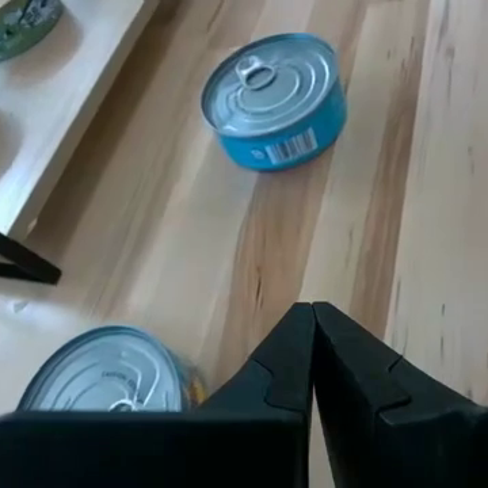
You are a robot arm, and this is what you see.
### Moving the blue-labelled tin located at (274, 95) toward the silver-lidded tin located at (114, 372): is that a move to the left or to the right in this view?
left

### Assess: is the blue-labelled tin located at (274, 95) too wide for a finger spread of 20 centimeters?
No.

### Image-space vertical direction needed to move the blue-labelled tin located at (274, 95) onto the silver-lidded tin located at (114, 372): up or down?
down

